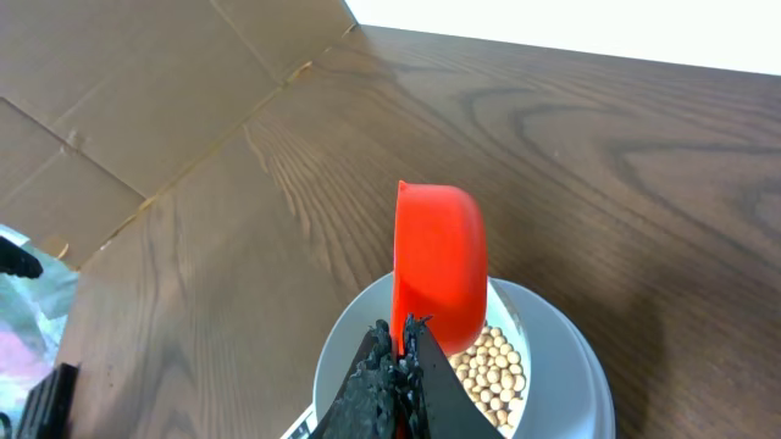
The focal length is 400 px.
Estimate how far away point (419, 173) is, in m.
0.430
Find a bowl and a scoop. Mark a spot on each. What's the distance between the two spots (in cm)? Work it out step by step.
Bowl: pixel (370, 306), depth ~ 24.5 cm
Scoop: pixel (441, 262), depth ~ 11.1 cm
Gap across the image ~ 4.9 cm
Depth gap = 24.5 - 11.1 = 13.4 cm
Straight-line distance = sqrt(gap across the image**2 + depth gap**2) = sqrt(4.9**2 + 13.4**2) = 14.3 cm
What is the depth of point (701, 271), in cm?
23.2
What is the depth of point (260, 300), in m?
0.437
